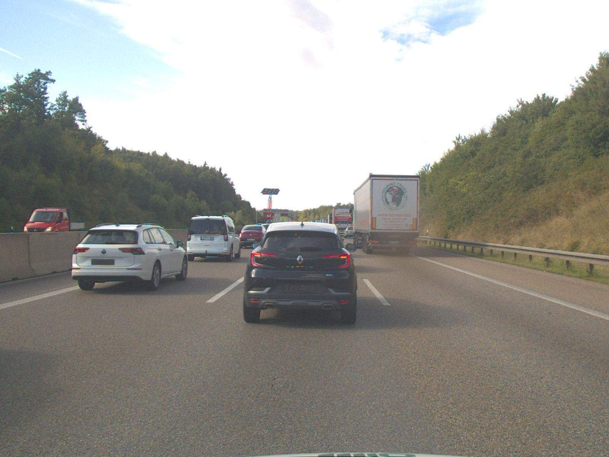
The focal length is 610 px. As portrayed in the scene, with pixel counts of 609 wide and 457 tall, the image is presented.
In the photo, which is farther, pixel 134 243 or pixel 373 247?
pixel 373 247

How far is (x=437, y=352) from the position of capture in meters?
7.46

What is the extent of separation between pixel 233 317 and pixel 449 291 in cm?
618

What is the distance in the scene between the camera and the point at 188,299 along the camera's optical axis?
41.2 ft

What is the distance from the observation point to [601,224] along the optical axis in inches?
1160

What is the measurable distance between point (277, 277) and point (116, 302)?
14.2 ft

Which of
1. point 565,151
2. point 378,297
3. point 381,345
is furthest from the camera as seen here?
point 565,151

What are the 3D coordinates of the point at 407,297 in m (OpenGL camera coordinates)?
(2.24, -1.43, -13.35)

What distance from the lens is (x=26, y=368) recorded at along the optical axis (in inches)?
263

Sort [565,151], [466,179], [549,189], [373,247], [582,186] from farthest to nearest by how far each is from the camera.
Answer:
[466,179] > [565,151] > [549,189] > [582,186] > [373,247]

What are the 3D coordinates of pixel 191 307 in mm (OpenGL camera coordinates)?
(-2084, -1394, -11462)

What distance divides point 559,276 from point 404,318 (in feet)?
35.9

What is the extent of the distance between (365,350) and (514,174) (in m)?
50.9

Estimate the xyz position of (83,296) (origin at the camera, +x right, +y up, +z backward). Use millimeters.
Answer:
(-4652, -1359, -13196)

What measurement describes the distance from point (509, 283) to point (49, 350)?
12.6 metres

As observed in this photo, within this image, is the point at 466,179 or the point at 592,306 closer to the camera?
the point at 592,306

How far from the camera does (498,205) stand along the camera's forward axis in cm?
4830

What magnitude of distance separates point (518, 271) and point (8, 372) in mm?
18050

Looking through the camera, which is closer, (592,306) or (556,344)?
(556,344)

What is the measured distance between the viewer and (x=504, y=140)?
75.4 meters

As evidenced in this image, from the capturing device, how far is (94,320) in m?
9.91

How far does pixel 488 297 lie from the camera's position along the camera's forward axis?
1338 centimetres

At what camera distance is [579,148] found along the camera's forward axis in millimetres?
46027
